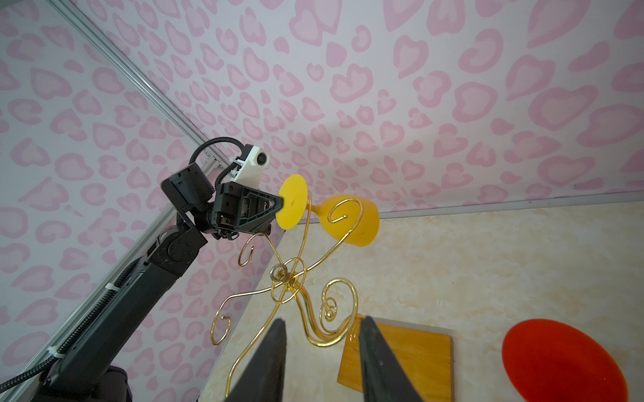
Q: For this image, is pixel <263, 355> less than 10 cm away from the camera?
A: yes
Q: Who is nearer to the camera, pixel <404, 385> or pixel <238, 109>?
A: Pixel <404, 385> is closer to the camera.
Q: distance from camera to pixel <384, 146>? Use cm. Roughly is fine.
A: 55 cm, roughly.
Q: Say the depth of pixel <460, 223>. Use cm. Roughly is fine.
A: Around 54 cm.
